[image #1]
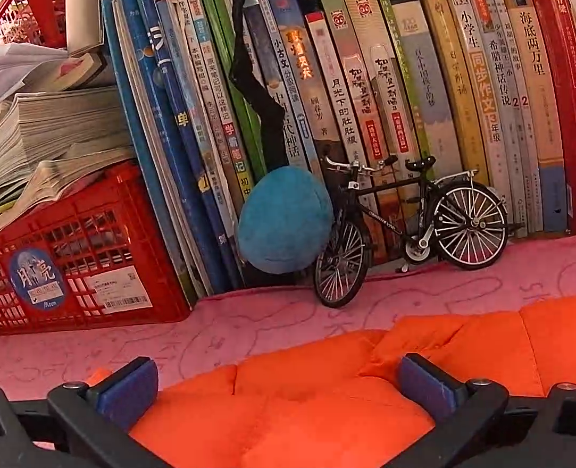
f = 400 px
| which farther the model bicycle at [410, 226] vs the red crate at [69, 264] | The red crate. |
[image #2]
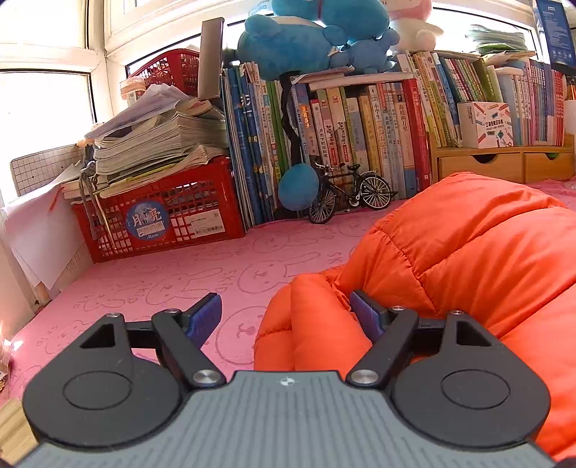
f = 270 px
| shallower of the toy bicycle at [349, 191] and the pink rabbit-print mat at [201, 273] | The pink rabbit-print mat. |
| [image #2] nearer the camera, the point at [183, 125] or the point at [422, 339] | The point at [422, 339]. |
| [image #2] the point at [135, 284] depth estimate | 0.34 m. |
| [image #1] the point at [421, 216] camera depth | 0.28 m. |
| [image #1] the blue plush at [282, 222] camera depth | 0.26 m. |
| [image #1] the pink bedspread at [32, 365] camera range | 0.31 m. |
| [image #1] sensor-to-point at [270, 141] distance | 0.28 m. |
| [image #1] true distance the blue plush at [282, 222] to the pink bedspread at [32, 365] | 0.28 m. |
